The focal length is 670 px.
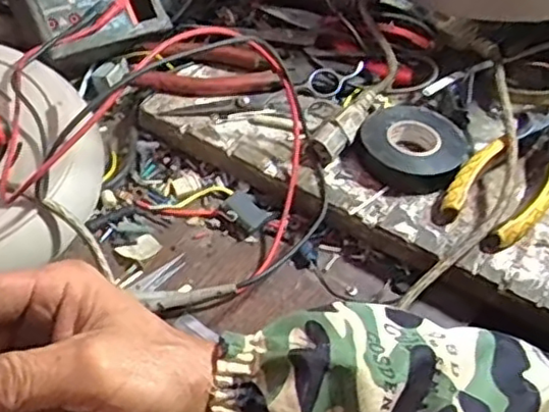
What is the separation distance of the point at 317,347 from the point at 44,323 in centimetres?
12.0

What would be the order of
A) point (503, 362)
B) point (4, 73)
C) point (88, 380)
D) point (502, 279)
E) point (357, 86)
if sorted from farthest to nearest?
1. point (357, 86)
2. point (4, 73)
3. point (502, 279)
4. point (503, 362)
5. point (88, 380)

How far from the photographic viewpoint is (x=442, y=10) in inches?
21.07

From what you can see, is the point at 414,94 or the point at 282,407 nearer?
the point at 282,407

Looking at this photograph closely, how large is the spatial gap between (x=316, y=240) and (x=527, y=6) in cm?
22.7

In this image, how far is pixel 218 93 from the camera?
1.765 ft

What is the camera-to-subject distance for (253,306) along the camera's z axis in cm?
43.9

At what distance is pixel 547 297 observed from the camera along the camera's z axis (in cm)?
42.1

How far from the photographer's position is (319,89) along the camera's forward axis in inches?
21.15

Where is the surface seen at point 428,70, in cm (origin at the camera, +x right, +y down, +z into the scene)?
(12.3, -10.8, 55.0)

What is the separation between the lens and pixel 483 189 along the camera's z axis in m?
0.487

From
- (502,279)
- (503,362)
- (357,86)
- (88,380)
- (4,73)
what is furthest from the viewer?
(357,86)

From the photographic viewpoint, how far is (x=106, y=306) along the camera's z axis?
289 mm

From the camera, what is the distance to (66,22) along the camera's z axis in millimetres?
533

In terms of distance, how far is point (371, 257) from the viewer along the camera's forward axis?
1.545 feet

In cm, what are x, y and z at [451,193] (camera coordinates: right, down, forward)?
(11.8, -0.8, 45.9)

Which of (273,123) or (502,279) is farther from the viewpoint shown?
(273,123)

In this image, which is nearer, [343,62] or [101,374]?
[101,374]

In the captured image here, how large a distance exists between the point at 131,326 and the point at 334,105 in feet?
0.968

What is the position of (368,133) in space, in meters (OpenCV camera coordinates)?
(0.066, -0.051, 0.483)

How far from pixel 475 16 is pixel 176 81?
0.764 ft

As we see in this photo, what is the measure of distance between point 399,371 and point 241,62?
327 millimetres

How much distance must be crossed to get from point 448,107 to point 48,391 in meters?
0.377
